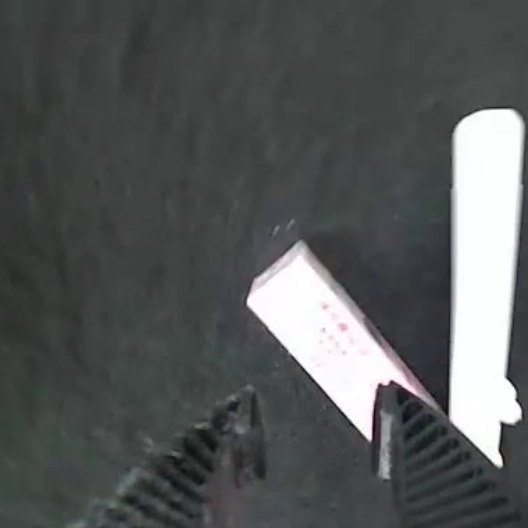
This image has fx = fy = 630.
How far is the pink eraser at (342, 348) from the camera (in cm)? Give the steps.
Actual size ≈ 1.9 cm
Opposite edges: (310, 377), (371, 324)
Apparent size = sqrt((371 - 310)^2 + (377 - 324)^2) = 81 px
Depth = focal length * actual size / apparent size = 630 * 1.9 / 81 = 14.8 cm
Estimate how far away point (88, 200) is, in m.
0.15
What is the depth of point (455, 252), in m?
0.15
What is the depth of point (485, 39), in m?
0.14
